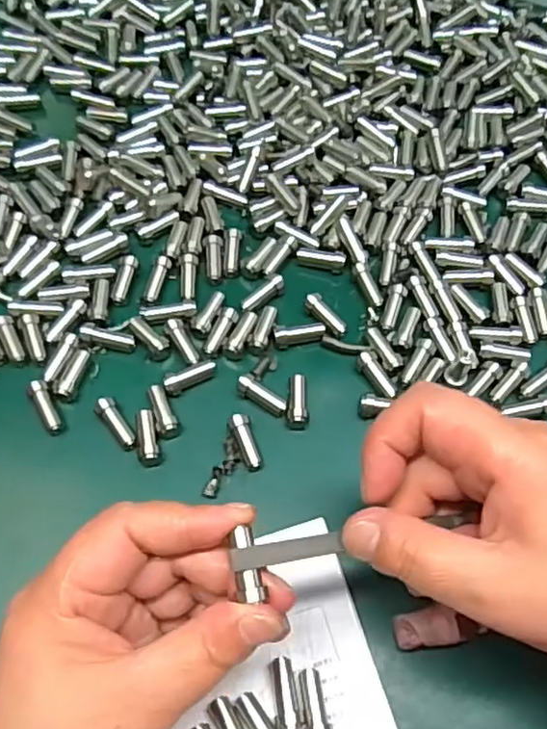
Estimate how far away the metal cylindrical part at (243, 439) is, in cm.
30.6
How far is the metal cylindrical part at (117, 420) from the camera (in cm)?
30.6
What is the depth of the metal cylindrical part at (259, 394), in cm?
31.4
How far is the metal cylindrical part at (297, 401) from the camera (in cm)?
31.7
